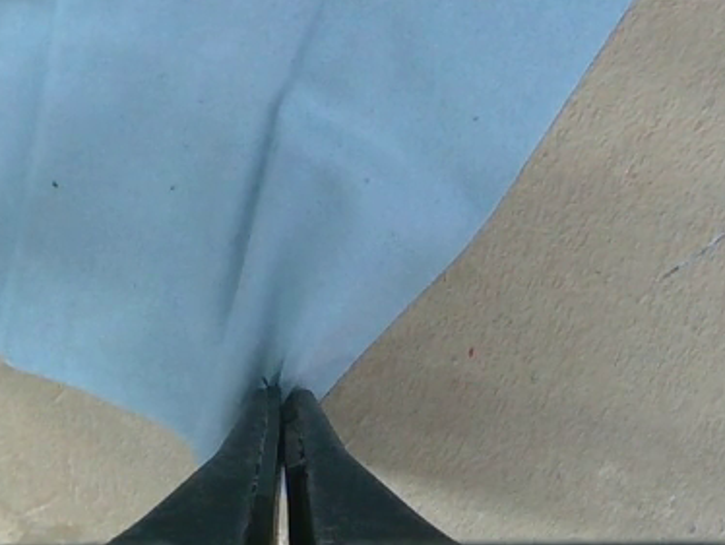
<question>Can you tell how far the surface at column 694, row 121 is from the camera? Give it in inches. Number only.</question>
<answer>5.1</answer>
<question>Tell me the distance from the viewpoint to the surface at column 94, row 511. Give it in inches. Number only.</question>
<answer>6.4</answer>
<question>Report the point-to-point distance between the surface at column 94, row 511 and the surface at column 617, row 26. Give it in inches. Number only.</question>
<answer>5.6</answer>
